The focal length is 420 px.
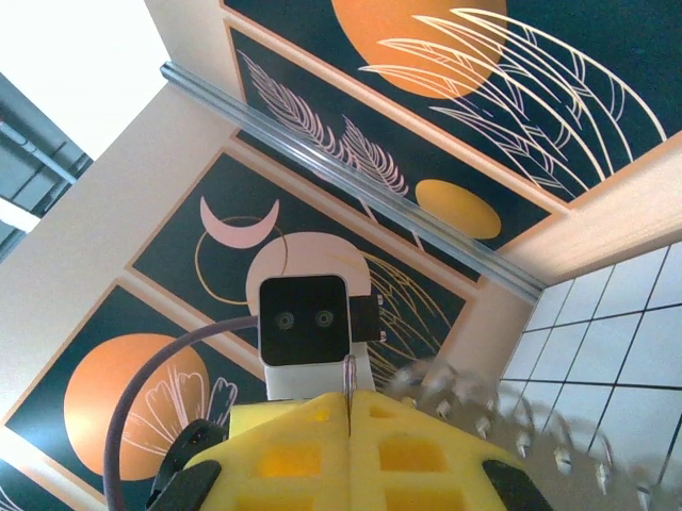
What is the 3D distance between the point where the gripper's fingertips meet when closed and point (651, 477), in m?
0.419

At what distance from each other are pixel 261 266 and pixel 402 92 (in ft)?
1.433

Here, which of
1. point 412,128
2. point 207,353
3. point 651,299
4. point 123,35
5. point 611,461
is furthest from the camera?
point 123,35

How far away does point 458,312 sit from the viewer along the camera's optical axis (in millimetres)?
859

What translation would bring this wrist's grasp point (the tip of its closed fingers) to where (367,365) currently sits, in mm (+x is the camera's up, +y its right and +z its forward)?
(-14, 10, 101)

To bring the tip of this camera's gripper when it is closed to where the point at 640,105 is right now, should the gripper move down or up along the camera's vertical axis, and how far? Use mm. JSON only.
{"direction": "up", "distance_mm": 192}

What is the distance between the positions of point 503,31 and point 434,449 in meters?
0.485

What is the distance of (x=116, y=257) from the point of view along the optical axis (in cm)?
83.6

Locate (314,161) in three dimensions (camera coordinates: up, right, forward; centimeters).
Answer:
(21.1, -5.5, 90.1)

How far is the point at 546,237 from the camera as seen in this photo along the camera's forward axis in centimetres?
71.7

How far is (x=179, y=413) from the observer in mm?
777

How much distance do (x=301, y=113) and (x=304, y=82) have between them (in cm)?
9.7

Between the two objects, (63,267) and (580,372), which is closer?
(580,372)

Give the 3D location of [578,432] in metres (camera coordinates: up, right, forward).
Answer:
(-0.204, 0.280, 0.491)

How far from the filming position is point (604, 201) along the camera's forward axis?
1.859ft

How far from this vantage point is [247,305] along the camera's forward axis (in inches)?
32.89

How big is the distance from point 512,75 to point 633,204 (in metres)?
0.240

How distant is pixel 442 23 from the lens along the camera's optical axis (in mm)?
471

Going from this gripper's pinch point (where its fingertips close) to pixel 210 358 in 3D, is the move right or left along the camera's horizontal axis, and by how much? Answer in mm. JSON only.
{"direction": "left", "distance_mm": 251}

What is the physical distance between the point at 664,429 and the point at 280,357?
394mm

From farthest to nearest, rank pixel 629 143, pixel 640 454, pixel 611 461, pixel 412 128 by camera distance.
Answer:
pixel 412 128 → pixel 629 143 → pixel 611 461 → pixel 640 454

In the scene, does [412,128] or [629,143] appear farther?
[412,128]

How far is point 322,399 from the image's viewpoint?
0.085 metres

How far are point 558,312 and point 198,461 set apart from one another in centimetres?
75.5

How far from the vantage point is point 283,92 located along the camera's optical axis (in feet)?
2.566

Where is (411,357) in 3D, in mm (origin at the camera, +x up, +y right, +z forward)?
(-192, 140, 830)

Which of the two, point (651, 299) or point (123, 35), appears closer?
point (651, 299)
